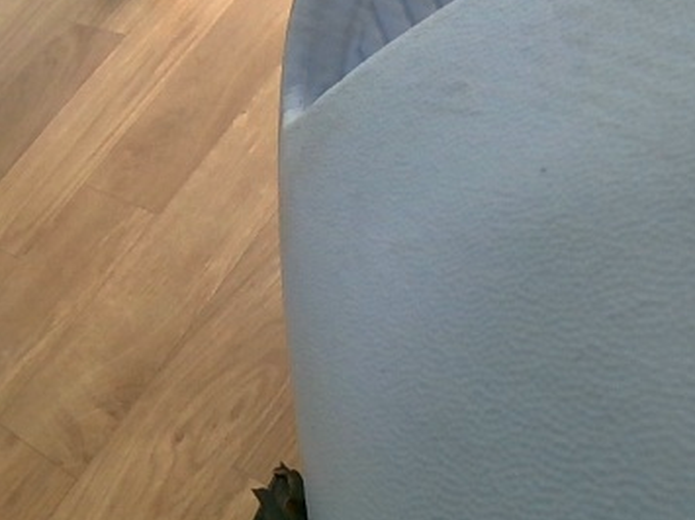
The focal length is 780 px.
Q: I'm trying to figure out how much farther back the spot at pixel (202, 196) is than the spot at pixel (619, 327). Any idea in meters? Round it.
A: 0.68
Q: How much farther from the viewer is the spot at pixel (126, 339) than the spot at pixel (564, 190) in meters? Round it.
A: 0.60
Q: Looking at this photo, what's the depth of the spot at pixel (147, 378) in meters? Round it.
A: 0.63
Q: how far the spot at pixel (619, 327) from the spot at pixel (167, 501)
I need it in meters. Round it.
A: 0.55
